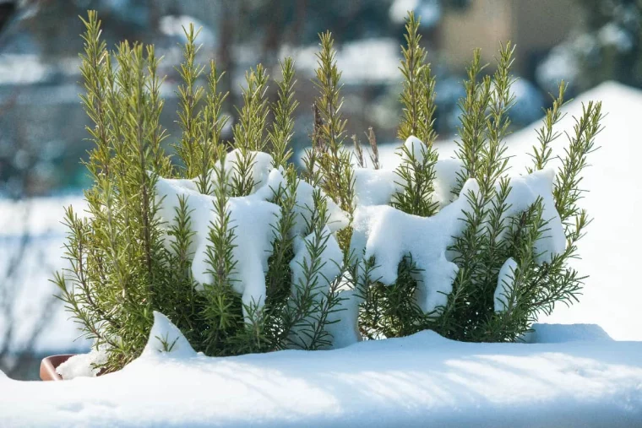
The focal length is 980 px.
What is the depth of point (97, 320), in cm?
109.3
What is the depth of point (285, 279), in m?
1.083
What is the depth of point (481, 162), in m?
1.120
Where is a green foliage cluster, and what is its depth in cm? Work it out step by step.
Location: (300, 307)
Opposite edges: (68, 210), (587, 219)
Apparent size = √((587 - 68)² + (219 - 210)²) = 519 px
Real size ≈ 58.0 cm
Distance = focal length · real size / apparent size = 980 · 58.0 / 519 = 109.5 cm
